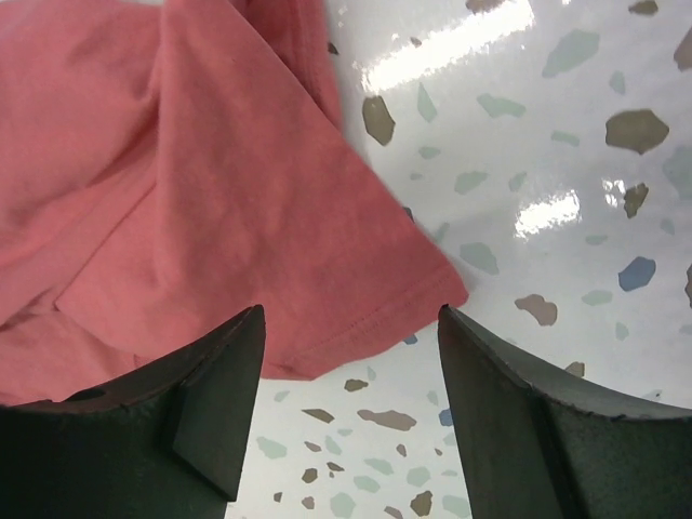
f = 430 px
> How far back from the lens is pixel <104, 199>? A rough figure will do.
21 cm
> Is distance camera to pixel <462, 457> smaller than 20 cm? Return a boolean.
true
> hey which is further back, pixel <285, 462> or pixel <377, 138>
pixel <285, 462>
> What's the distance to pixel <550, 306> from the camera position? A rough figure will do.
19 cm
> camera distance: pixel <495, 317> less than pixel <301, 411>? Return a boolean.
true
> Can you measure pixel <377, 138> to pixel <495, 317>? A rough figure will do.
10 cm
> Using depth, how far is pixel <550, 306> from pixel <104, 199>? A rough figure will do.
22 cm
